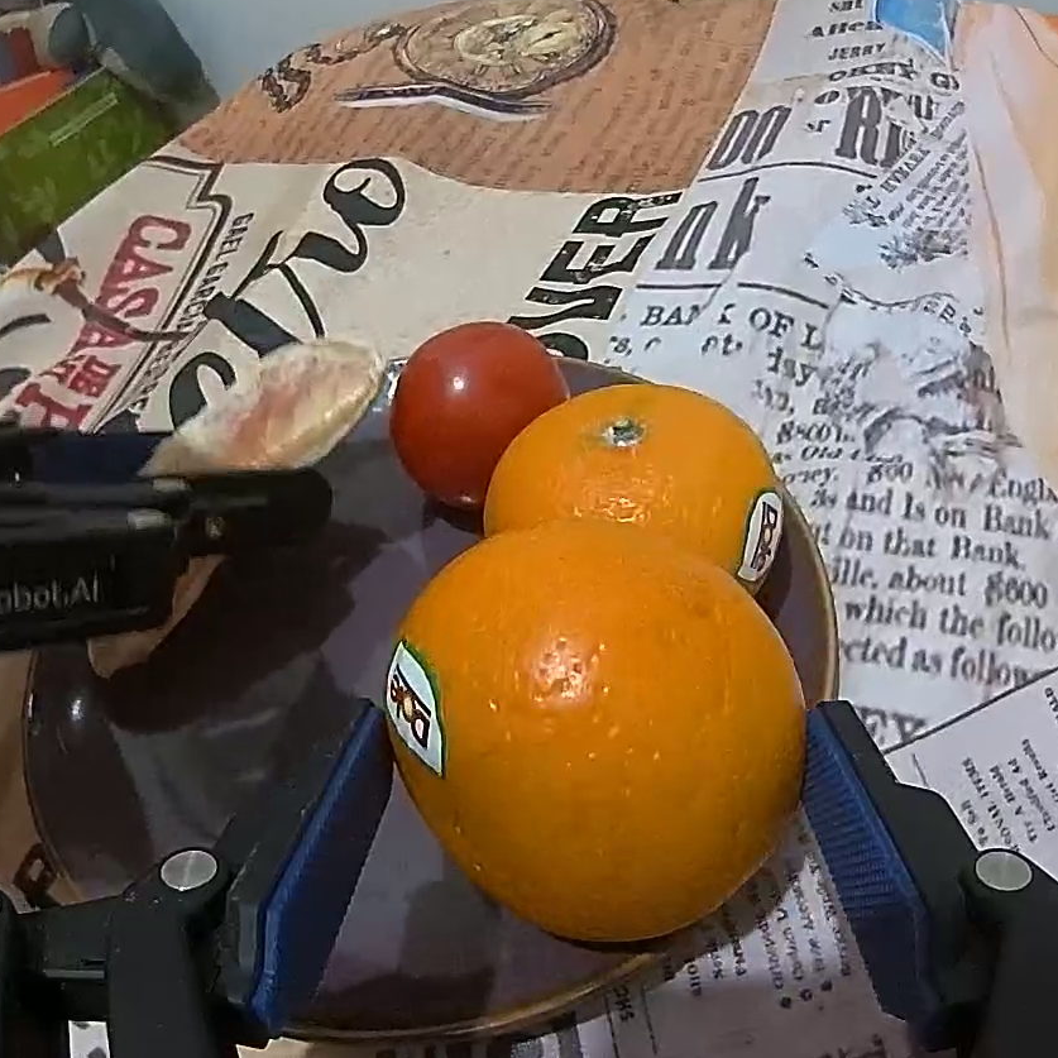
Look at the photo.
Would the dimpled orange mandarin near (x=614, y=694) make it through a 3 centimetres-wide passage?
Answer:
nope
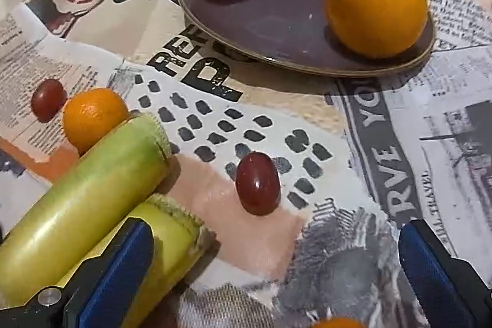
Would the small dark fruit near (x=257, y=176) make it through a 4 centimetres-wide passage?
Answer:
yep
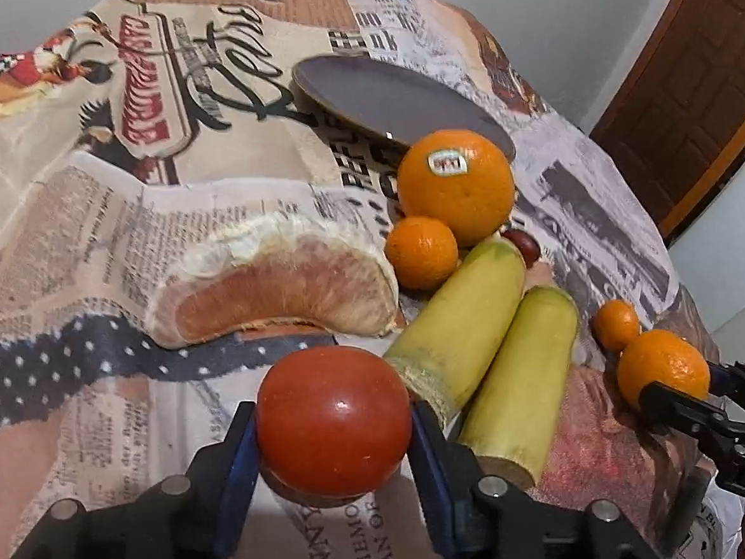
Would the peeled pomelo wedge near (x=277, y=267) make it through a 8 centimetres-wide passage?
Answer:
yep
